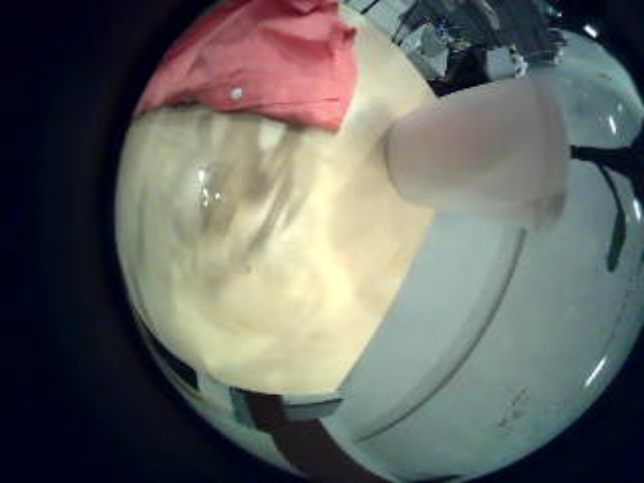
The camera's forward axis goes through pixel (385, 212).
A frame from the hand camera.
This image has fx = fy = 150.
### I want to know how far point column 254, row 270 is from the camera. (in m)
0.133 metres

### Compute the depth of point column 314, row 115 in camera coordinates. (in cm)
13.4 centimetres

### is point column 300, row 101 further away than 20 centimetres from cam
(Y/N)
N

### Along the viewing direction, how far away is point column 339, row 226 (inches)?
7.5 inches

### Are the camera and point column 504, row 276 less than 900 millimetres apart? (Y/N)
Y

